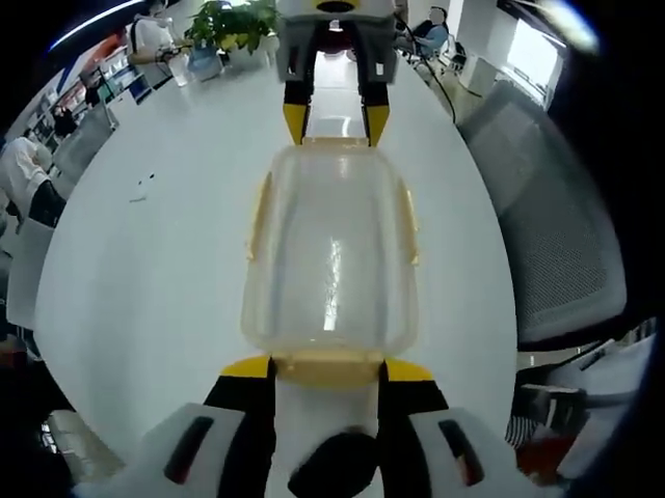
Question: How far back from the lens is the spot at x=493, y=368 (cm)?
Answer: 17.3 cm

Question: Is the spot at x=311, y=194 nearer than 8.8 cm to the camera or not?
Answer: no

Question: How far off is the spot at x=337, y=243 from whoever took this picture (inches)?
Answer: 7.4 in

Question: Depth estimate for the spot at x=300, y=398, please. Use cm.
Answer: 17.1 cm

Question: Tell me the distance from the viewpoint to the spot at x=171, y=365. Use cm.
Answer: 17.6 cm

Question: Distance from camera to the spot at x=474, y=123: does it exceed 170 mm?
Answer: yes

